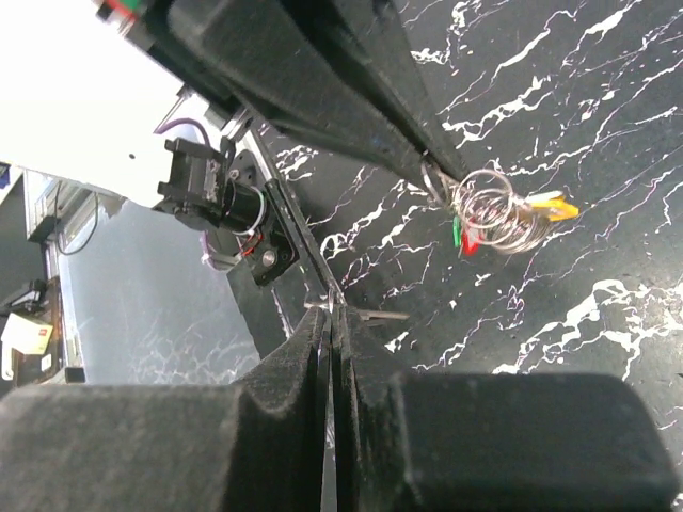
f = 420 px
Do you think the surface at (577, 166) or the surface at (228, 312) is closer to the camera?
=> The surface at (577, 166).
Do you think the surface at (667, 344) or the surface at (306, 92) is closer to the camera?
=> The surface at (306, 92).
Do you think the surface at (306, 238) or the surface at (148, 31) is closer to the camera?
=> The surface at (148, 31).
If I'm looking through this camera, how far away is the surface at (267, 249) (cm)?
=> ~52.3 cm.
